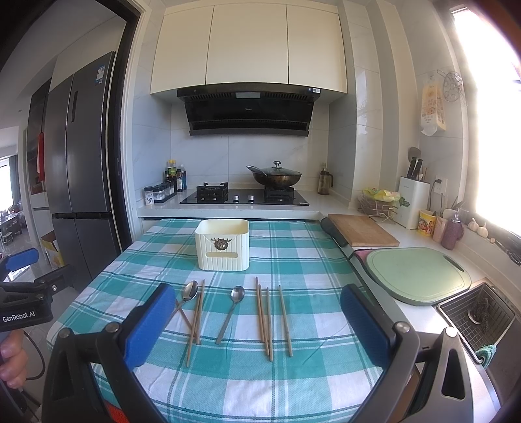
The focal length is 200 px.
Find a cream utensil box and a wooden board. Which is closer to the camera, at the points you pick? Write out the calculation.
Cream utensil box: at (221, 240), depth ≈ 56.1 cm
Wooden board: at (360, 231), depth ≈ 70.7 cm
Compare the depths: 56.1 < 70.7
Answer: cream utensil box
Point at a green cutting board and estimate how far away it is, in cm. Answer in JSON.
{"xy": [418, 275], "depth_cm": 41.6}
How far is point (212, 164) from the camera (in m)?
1.485
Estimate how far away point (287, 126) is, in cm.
129.0
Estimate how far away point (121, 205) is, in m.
0.927
